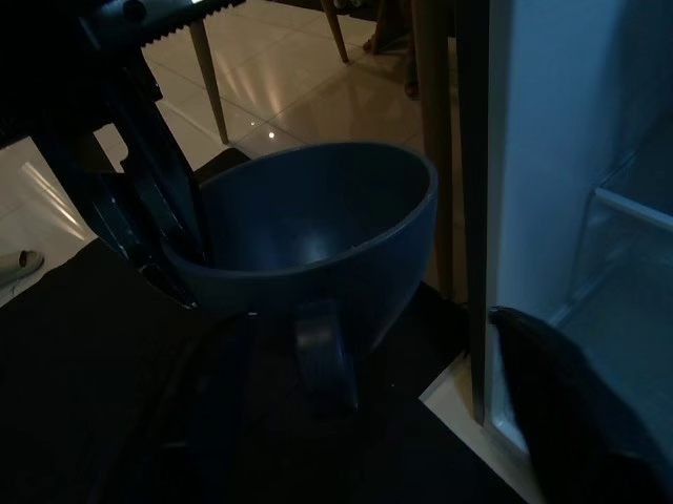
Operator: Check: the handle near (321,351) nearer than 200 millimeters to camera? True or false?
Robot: True.
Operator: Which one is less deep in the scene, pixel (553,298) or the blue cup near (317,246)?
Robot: The blue cup near (317,246).
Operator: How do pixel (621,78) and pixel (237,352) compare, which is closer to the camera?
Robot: Pixel (237,352).
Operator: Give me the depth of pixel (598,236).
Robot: 423 millimeters.
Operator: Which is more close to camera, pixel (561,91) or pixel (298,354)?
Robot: Pixel (298,354).
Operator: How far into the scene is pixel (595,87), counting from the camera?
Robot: 284 millimeters.
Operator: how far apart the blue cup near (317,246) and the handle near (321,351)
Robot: 101 millimeters.
